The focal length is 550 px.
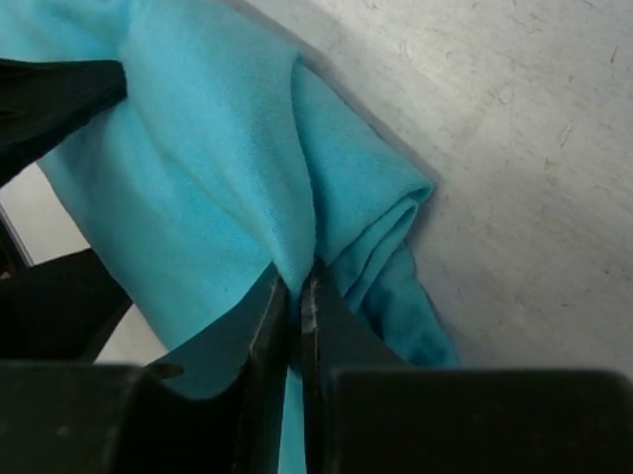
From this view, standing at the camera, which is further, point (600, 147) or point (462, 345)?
point (462, 345)

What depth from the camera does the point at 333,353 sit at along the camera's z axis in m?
0.084

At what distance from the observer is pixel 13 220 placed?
45.6 cm

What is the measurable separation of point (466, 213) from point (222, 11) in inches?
3.73

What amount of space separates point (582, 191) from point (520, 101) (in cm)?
2.5

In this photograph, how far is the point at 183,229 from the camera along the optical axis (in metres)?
0.167

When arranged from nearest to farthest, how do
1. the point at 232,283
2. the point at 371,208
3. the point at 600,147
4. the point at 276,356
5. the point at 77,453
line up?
the point at 77,453, the point at 276,356, the point at 600,147, the point at 371,208, the point at 232,283

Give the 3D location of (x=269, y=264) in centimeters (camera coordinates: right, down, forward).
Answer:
(-1.2, 0.7, 13.9)

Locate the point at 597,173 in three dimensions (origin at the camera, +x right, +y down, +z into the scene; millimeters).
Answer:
(61, -14, 117)

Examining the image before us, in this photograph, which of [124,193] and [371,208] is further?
[124,193]

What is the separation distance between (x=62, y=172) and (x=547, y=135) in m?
0.164

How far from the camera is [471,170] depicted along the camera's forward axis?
13.9 centimetres

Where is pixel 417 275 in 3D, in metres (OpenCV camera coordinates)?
(0.029, 0.011, 0.158)

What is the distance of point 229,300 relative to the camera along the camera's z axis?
16.5cm

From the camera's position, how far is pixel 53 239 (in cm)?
38.9

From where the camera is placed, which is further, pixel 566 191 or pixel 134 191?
pixel 134 191

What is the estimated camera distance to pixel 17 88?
0.539 ft

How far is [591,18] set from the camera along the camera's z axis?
0.111 metres

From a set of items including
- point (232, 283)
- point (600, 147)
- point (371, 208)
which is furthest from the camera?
point (232, 283)

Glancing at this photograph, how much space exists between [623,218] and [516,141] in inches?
1.15

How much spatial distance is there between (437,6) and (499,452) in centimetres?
12.8

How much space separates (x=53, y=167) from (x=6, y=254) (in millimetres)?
321

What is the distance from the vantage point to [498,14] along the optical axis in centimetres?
12.5
